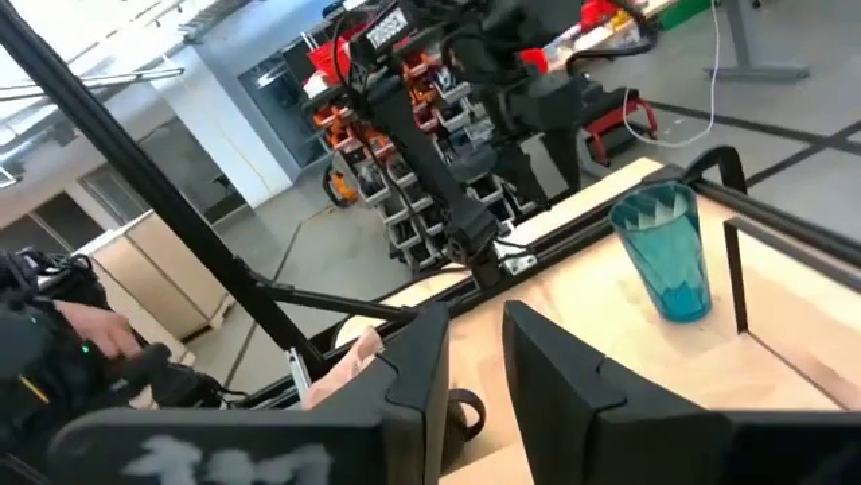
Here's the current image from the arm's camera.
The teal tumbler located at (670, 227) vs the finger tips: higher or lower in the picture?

Higher.

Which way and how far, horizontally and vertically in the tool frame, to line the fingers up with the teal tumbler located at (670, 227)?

Right 24.2 cm / down 8.9 cm.

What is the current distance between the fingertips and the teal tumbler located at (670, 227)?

43.0 cm.

